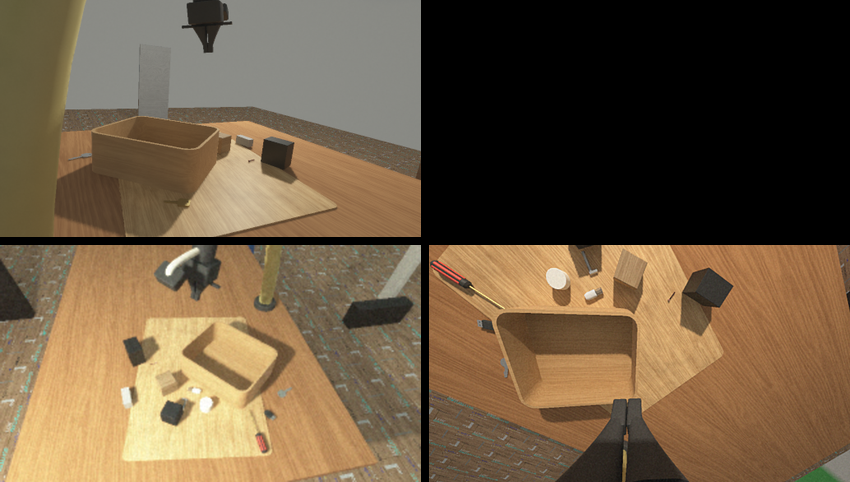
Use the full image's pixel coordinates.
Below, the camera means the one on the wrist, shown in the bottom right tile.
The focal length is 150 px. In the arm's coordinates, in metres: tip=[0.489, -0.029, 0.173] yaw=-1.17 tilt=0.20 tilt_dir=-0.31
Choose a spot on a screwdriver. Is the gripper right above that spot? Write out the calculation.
Screwdriver: pixel (455, 277)
Where the gripper would land: (619, 330)
Error right in the image: about -0.283 m
Error up in the image: about 0.116 m
Image right, in the arm's axes = (cos(yaw), sin(yaw)) = (cos(-1.17), sin(-1.17)) = (0.390, -0.921)
Image up, in the arm's axes = (-sin(yaw), cos(yaw)) = (0.921, 0.390)
Move = error right * image right + error up * image up = -0.283 * (0.390, -0.921) + 0.116 * (0.921, 0.390) = (-0.004, 0.306) m
Target = tip + move = (0.489, -0.029) + (-0.004, 0.306) = (0.485, 0.277) m
Distance to move = sqrt((-0.004)^2 + 0.306^2) = 0.306 m
Lined up (within 0.02 m)? 0.306 >= 0.02, so no
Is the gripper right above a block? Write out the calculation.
Block: pixel (629, 269)
Where the gripper would land: (619, 330)
Error right in the image: about 0.029 m
Error up in the image: about 0.120 m
Image right, in the arm's axes = (cos(yaw), sin(yaw)) = (cos(-1.17), sin(-1.17)) = (0.390, -0.921)
Image up, in the arm's axes = (-sin(yaw), cos(yaw)) = (0.921, 0.390)
Move = error right * image right + error up * image up = 0.029 * (0.390, -0.921) + 0.120 * (0.921, 0.390) = (0.122, 0.020) m
Target = tip + move = (0.489, -0.029) + (0.122, 0.020) = (0.611, -0.009) m
Distance to move = sqrt(0.122^2 + 0.020^2) = 0.124 m
Lined up (within 0.02 m)? 0.124 >= 0.02, so no
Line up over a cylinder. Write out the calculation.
Cylinder: pixel (558, 278)
Where the gripper would land: (619, 330)
Error right in the image: about -0.106 m
Error up in the image: about 0.109 m
Image right, in the arm's axes = (cos(yaw), sin(yaw)) = (cos(-1.17), sin(-1.17)) = (0.390, -0.921)
Image up, in the arm's axes = (-sin(yaw), cos(yaw)) = (0.921, 0.390)
Move = error right * image right + error up * image up = -0.106 * (0.390, -0.921) + 0.109 * (0.921, 0.390) = (0.059, 0.140) m
Target = tip + move = (0.489, -0.029) + (0.059, 0.140) = (0.548, 0.111) m
Distance to move = sqrt(0.059^2 + 0.140^2) = 0.152 m
Lined up before the move (within 0.02 m)? 0.152 >= 0.02, so no
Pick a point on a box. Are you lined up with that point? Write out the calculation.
Box: pixel (707, 288)
Where the gripper would land: (619, 330)
Error right in the image: about 0.179 m
Error up in the image: about 0.085 m
Image right, in the arm's axes = (cos(yaw), sin(yaw)) = (cos(-1.17), sin(-1.17)) = (0.390, -0.921)
Image up, in the arm's axes = (-sin(yaw), cos(yaw)) = (0.921, 0.390)
Move = error right * image right + error up * image up = 0.179 * (0.390, -0.921) + 0.085 * (0.921, 0.390) = (0.148, -0.132) m
Target = tip + move = (0.489, -0.029) + (0.148, -0.132) = (0.637, -0.161) m
Distance to move = sqrt(0.148^2 + (-0.132)^2) = 0.198 m
Lined up (within 0.02 m)? 0.198 >= 0.02, so no
